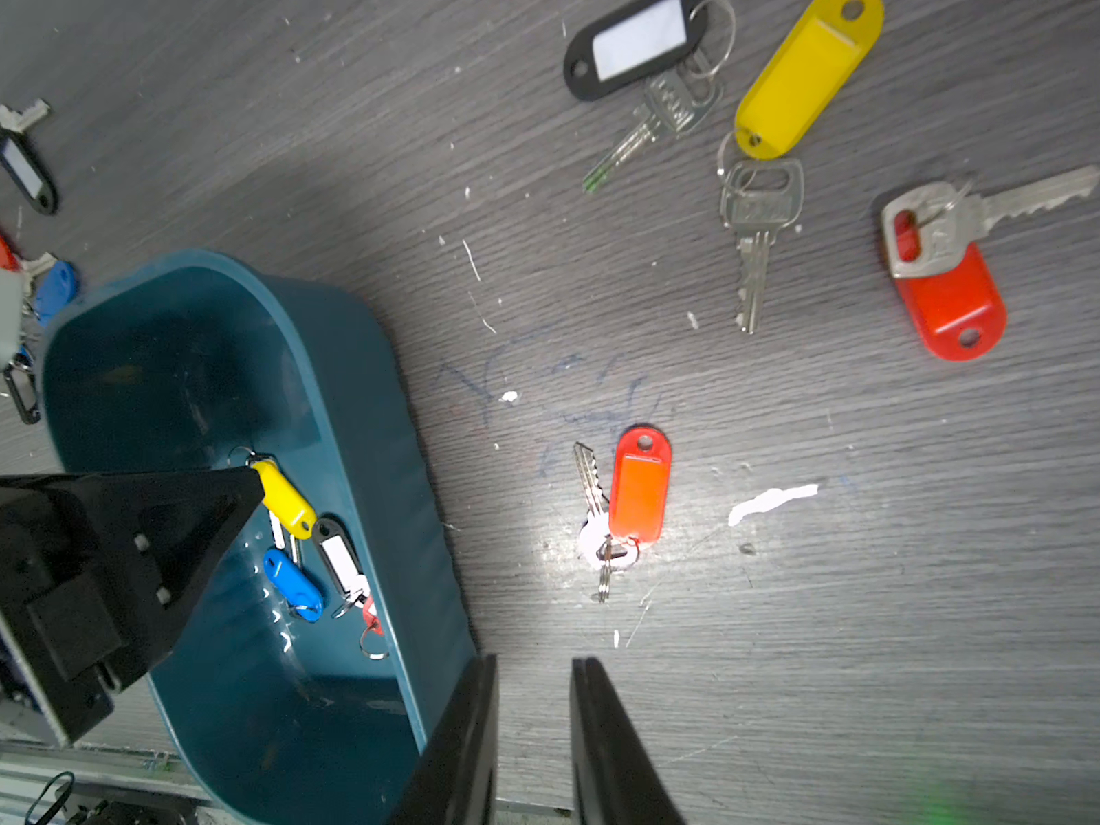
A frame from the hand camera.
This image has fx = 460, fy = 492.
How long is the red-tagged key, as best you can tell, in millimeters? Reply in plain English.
close to 46 millimeters

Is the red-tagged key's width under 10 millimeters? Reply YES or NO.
NO

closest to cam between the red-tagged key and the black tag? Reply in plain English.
The red-tagged key sits closer.

